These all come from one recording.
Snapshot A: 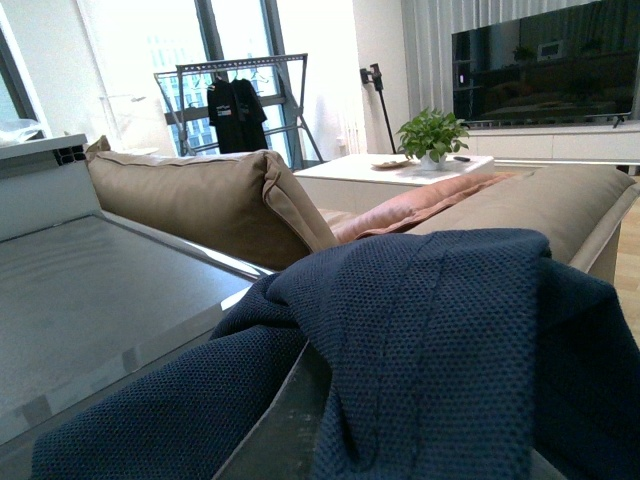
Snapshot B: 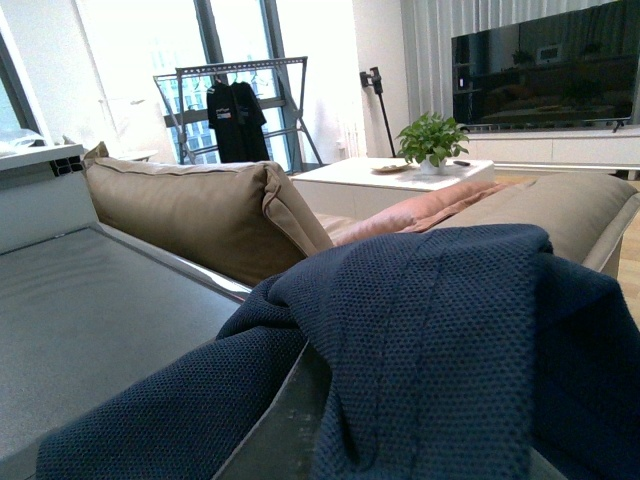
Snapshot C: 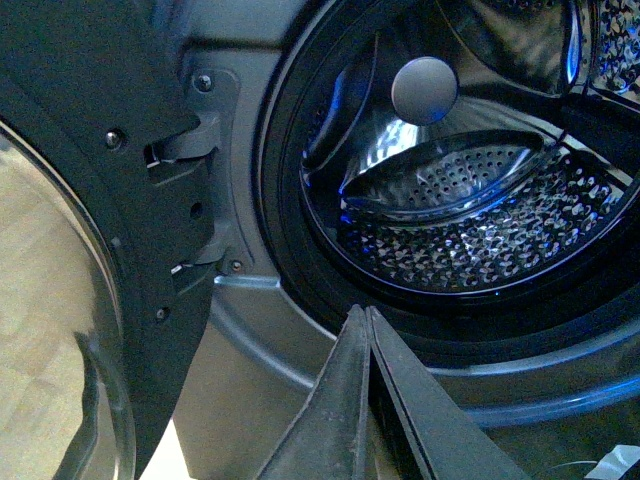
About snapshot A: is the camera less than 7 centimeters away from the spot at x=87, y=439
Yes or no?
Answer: No
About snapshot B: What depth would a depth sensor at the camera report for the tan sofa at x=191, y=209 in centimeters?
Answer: 67.9
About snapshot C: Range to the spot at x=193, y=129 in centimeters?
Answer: 25.4
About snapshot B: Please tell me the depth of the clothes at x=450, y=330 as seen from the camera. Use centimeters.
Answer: 6.0
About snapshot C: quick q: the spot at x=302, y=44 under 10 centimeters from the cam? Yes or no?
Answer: No
